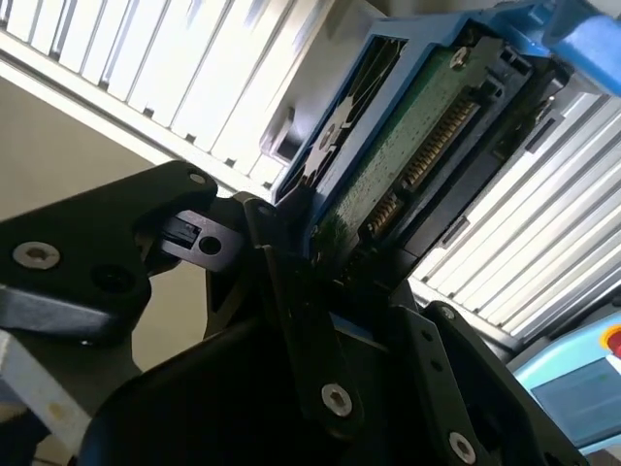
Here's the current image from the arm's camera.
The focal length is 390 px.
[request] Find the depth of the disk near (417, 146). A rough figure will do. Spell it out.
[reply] ten centimetres
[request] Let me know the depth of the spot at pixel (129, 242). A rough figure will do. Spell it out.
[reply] eight centimetres
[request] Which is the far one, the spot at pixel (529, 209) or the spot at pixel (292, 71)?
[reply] the spot at pixel (529, 209)
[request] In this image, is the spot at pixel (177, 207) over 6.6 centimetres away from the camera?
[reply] yes
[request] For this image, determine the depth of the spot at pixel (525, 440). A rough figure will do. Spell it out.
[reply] eight centimetres
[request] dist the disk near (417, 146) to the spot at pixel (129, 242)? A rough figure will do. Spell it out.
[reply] seven centimetres
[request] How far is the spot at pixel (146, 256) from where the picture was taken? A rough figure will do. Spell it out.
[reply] nine centimetres
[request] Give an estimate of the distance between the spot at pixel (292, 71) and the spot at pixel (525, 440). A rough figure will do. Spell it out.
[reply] thirty centimetres
